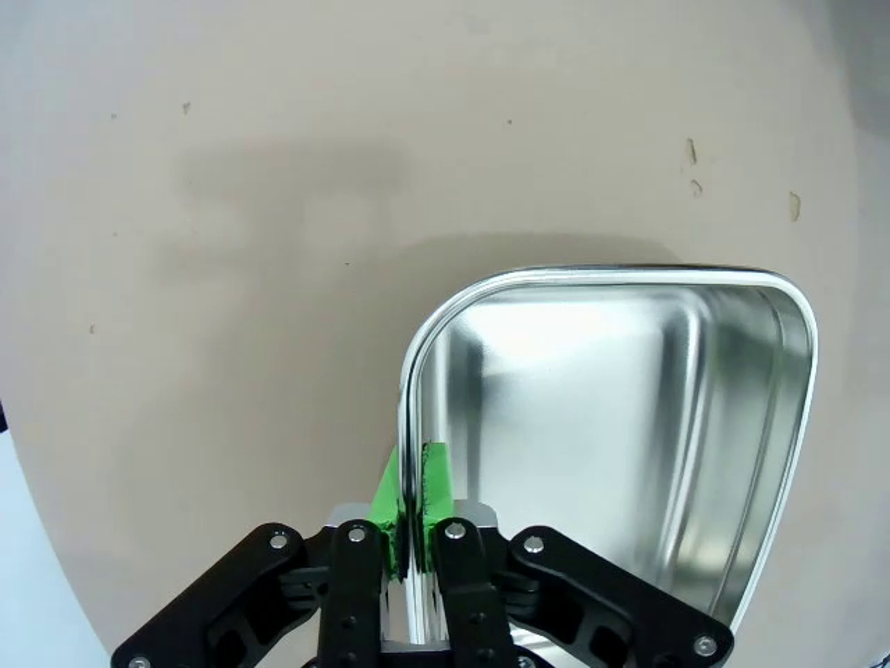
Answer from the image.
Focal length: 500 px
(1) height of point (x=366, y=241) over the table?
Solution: Around 0.0 cm.
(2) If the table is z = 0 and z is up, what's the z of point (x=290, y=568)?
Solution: Around 9.2 cm.
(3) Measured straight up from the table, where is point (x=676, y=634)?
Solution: Around 11.9 cm.
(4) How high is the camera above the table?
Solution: Around 17.7 cm.
